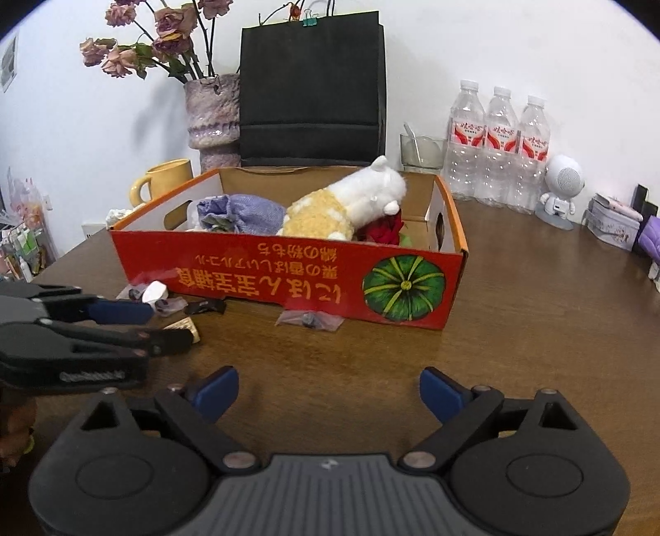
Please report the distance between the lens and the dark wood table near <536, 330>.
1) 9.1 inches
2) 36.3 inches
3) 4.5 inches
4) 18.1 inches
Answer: 1
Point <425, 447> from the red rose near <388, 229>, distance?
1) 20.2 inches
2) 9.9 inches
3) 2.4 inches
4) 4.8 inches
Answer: 2
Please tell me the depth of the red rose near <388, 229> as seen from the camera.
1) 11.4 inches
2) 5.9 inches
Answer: 1
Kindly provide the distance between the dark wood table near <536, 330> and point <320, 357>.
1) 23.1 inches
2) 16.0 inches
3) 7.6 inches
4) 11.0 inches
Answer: 3
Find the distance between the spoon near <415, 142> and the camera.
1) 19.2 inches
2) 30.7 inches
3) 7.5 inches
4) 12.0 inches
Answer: 1
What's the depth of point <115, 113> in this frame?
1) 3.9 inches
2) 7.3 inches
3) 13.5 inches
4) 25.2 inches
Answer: 4
